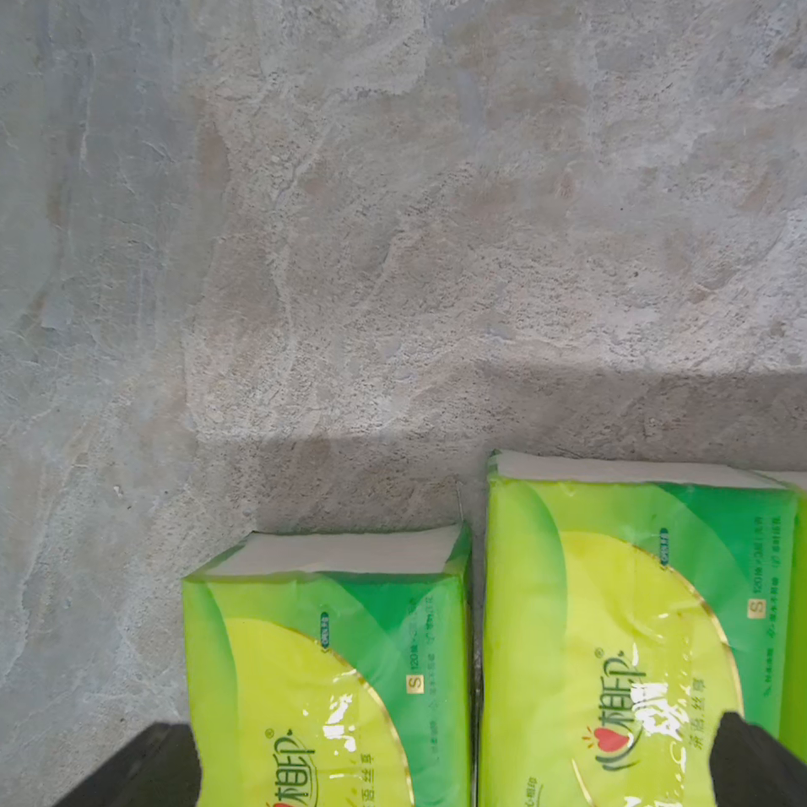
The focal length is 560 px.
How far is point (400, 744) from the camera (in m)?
0.181
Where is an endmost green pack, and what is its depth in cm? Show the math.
Location: (633, 558)
Opposite edges: (483, 671), (783, 687)
Size in pixels = √((783 - 483)² + (687 - 671)²) = 300 px
True size ≈ 9.3 cm
Distance from the camera = focal length · true size / size in pixels = 560 · 9.3 / 300 = 17.4 cm
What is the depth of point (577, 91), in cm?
22.8
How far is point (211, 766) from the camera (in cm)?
18.7
